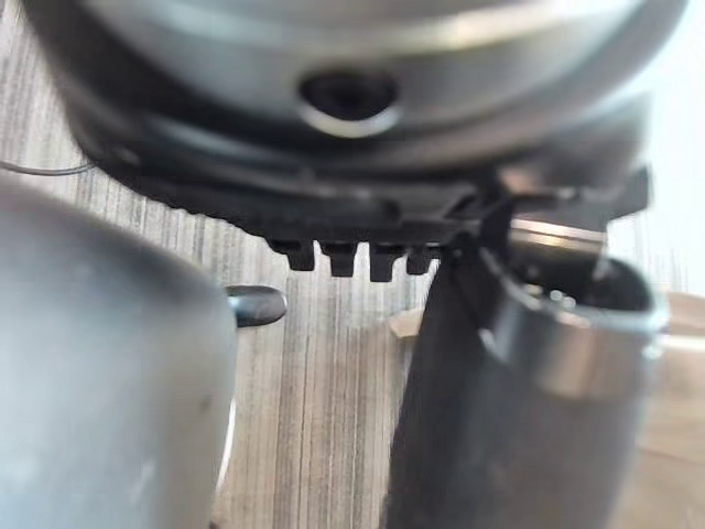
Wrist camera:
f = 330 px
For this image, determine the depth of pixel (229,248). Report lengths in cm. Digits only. 54.7
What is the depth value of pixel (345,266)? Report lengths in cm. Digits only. 13.5
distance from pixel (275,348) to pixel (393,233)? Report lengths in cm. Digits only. 54.4
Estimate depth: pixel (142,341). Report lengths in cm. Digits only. 10.4
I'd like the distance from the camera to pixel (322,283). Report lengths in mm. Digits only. 581
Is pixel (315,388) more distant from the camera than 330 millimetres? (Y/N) Y.
